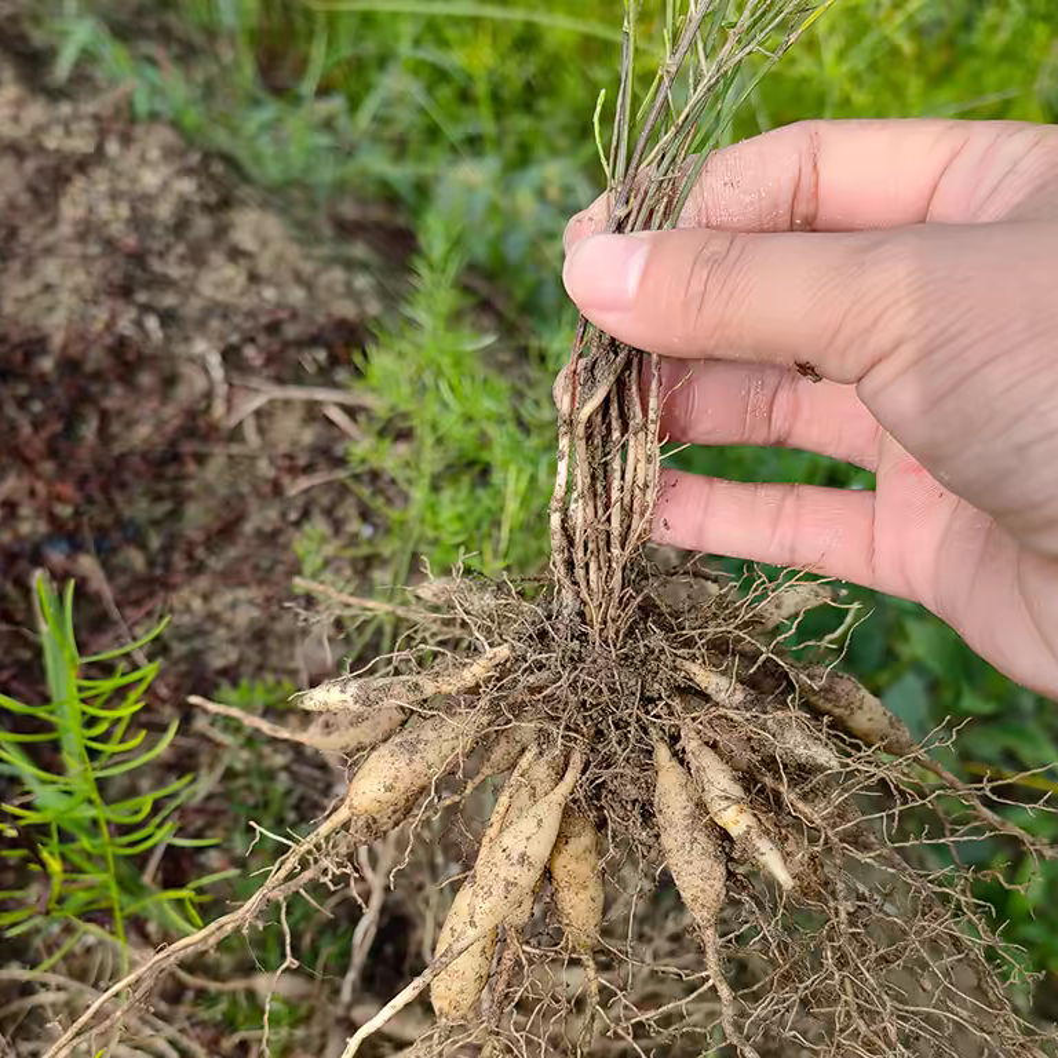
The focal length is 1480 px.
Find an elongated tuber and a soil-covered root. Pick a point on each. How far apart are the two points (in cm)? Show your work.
Elongated tuber: at (732, 806), depth ≈ 28.0 cm
Soil-covered root: at (493, 890), depth ≈ 28.1 cm
Gap in the image plane ≈ 4.8 cm
Depth gap = 28.1 - 28.0 = 0.1 cm
Distance = sqrt(gap in the image plane^2 + depth gap^2) = sqrt(4.8^2 + 0.1^2) = 4.8 cm
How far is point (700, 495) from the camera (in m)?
0.323
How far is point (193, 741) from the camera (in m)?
0.363
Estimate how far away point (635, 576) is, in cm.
30.2
